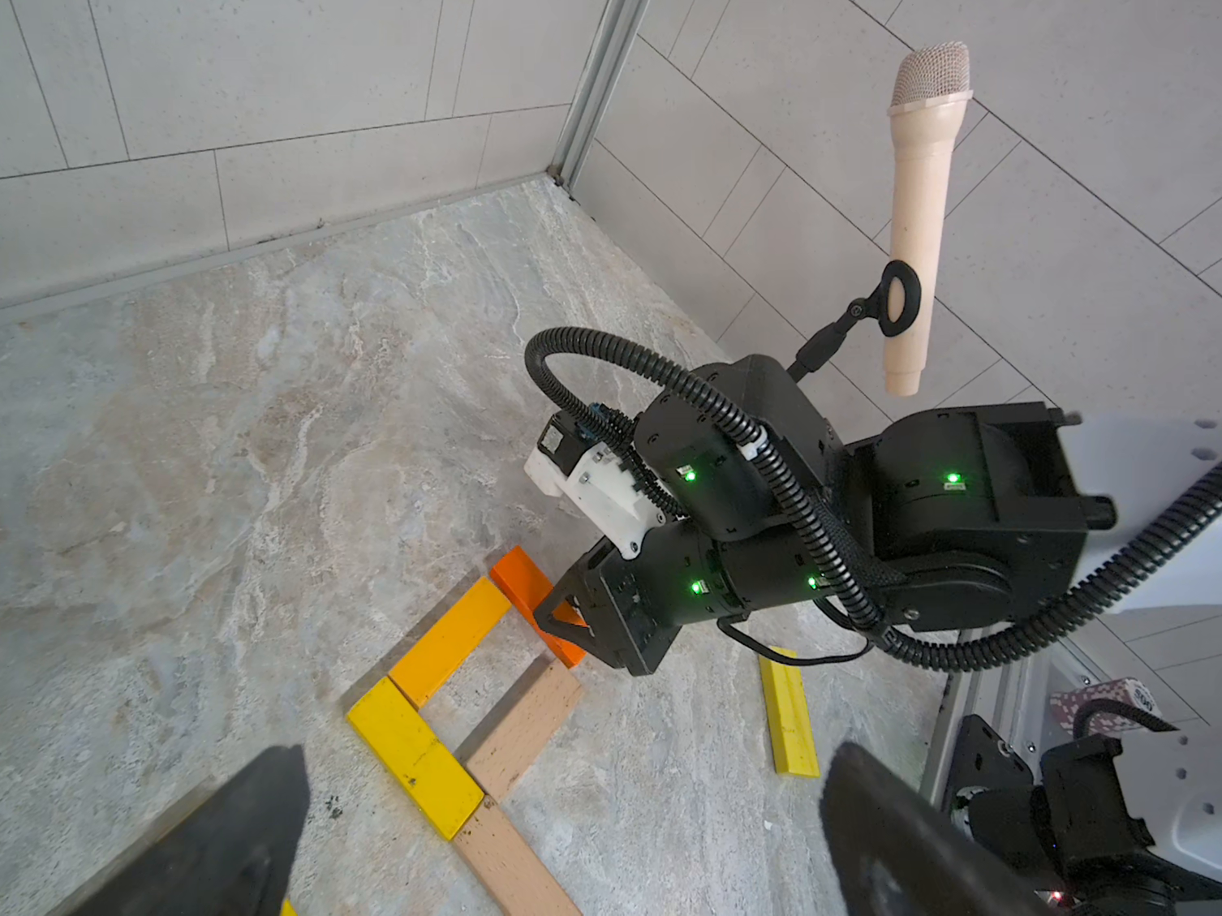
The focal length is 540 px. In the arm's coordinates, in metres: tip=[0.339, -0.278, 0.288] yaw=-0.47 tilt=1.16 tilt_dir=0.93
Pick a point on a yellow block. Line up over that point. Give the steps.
Yellow block: pixel (384, 718)
Where the gripper would land: (385, 856)
Error right in the picture ≈ -0.014 m
Error up in the picture ≈ 0.063 m
Picture right, in the arm's axes = (cos(yaw), sin(yaw)) = (cos(-0.47), sin(-0.47)) = (0.892, -0.453)
Picture up, in the arm's axes = (-sin(yaw), cos(yaw)) = (0.453, 0.892)
Move = error right × picture right + error up × picture up = -0.014 × (0.892, -0.453) + 0.063 × (0.453, 0.892) = (0.016, 0.063) m
New position = tip + move = (0.339, -0.278) + (0.016, 0.063) = (0.355, -0.215) m
Distance to move = √(0.016² + 0.063²) = 0.065 m
Already lined up (within 0.02 m)? 0.065 ≥ 0.02, so no
